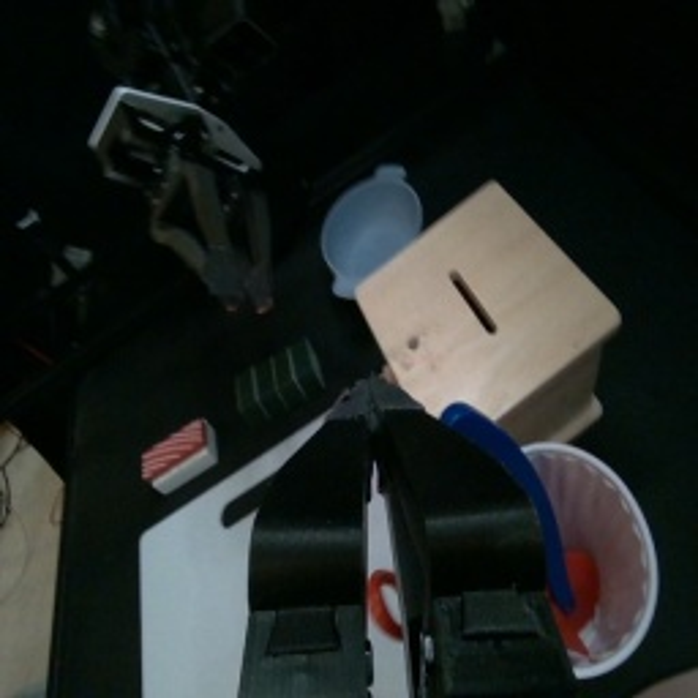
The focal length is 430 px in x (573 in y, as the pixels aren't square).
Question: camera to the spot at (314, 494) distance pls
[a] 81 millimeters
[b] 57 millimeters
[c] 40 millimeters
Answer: [a]

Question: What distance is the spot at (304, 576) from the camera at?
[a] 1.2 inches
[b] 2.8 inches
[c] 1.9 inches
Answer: [b]

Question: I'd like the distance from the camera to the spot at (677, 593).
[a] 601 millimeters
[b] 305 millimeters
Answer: [b]

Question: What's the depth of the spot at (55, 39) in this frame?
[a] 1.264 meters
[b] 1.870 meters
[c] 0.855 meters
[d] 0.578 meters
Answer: [d]

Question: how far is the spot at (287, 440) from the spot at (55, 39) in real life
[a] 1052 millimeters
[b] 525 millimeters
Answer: [b]

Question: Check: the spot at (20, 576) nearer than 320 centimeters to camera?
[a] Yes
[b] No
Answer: [a]

